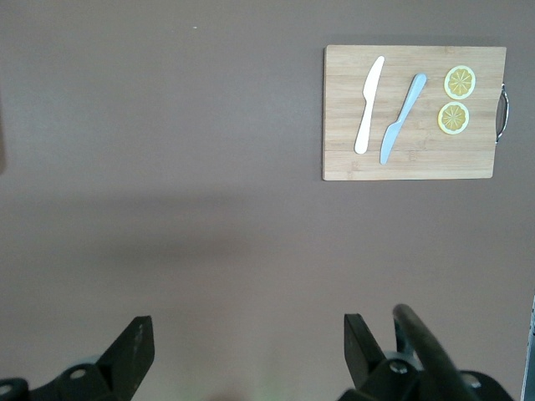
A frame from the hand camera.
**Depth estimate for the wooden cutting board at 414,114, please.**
It's 58cm away.

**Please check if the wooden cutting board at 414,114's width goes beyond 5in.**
Yes

